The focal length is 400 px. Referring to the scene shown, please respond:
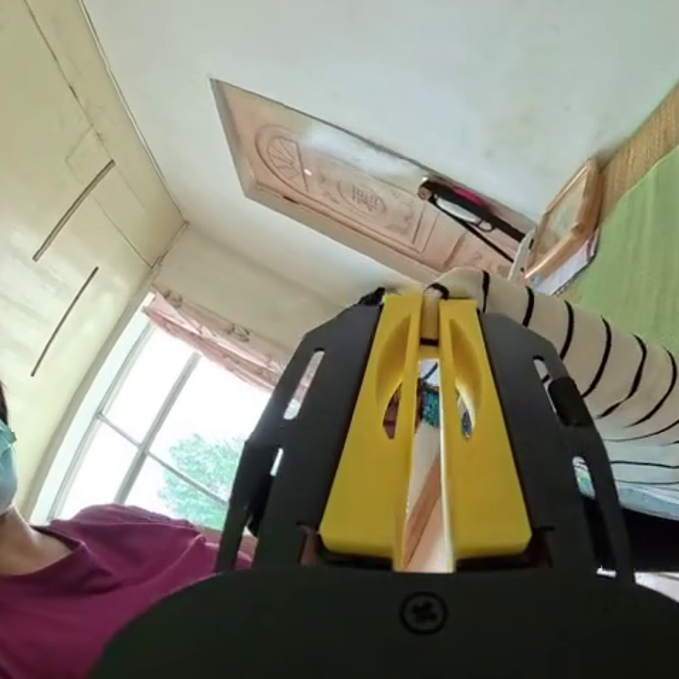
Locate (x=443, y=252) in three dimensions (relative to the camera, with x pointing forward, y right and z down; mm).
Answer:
(2490, 666, -565)

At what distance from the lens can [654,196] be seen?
2.468 ft

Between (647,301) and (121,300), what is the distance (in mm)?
4465

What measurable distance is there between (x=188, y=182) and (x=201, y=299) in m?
1.212

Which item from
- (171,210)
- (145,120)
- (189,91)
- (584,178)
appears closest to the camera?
(584,178)

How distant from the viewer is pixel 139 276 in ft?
13.418

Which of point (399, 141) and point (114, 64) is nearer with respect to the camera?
point (399, 141)

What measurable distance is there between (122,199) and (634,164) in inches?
148.69

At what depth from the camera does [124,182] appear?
316.9 centimetres

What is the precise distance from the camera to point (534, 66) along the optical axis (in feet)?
3.303

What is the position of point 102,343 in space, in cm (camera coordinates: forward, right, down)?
(403.0, -256.8, 7.7)

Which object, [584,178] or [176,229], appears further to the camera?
[176,229]

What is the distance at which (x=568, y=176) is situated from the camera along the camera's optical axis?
4.361 feet

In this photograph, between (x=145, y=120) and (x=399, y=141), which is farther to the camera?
(x=145, y=120)

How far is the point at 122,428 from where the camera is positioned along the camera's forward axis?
4100 millimetres

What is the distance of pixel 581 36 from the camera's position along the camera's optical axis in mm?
821

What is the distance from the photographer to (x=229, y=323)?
402.0 cm

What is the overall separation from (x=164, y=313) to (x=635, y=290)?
4.179 metres

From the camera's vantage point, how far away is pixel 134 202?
3430mm

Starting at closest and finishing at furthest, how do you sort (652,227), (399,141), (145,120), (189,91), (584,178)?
(652,227), (584,178), (399,141), (189,91), (145,120)

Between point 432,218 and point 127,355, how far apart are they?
3.676 meters

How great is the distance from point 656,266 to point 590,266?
0.380 meters

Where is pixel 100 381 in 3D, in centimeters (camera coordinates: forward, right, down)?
(404.8, -262.2, 48.1)
